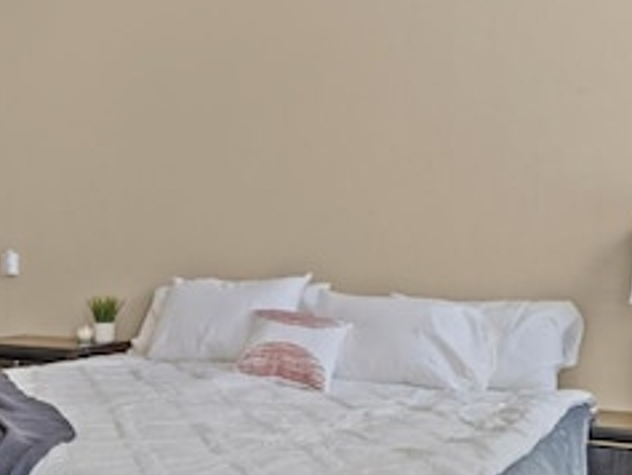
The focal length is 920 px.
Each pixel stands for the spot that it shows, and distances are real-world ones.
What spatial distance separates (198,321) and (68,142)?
4.99ft

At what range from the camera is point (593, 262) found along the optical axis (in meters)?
3.78

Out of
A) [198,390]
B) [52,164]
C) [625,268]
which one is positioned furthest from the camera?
[52,164]

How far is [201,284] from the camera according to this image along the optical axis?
4.19 m

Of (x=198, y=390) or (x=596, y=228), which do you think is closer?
(x=198, y=390)

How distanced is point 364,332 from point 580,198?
3.19ft

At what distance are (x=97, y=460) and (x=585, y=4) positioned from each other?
2.70m

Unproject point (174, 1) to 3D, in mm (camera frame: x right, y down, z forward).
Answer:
(-720, -1184, 4623)

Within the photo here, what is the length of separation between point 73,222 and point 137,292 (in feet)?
1.86

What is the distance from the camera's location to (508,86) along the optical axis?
155 inches

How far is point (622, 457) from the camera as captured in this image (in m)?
3.21

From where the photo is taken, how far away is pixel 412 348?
352 cm

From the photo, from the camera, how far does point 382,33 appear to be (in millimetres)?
4167

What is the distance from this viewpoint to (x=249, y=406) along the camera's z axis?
9.48 feet

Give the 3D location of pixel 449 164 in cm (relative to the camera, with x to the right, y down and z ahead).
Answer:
(53, -30, 402)

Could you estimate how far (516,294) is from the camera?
12.7ft

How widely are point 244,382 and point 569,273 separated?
1369 millimetres

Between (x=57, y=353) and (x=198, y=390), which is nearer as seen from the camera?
(x=198, y=390)

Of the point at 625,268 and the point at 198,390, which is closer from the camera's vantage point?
the point at 198,390

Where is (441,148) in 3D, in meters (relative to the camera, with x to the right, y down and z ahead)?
(0.50, -0.37, 4.03)

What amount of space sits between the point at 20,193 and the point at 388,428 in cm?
311

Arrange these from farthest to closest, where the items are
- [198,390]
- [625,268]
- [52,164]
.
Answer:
[52,164], [625,268], [198,390]

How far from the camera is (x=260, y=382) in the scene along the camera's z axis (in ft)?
10.9
